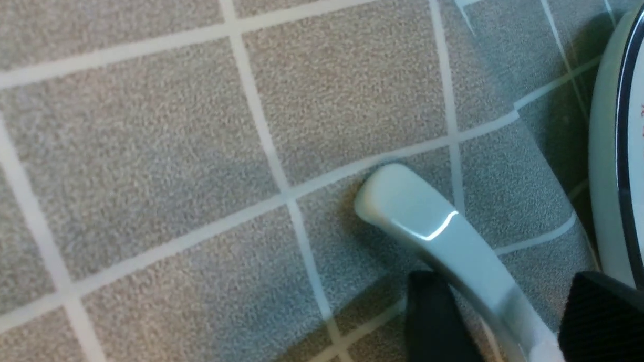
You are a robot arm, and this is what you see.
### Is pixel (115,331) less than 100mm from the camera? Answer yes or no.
Yes

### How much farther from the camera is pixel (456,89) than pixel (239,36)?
About 24mm

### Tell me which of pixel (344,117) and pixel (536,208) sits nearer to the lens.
Pixel (344,117)

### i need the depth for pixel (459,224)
About 113mm

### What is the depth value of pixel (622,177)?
About 147mm

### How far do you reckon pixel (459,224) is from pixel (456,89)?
About 36mm

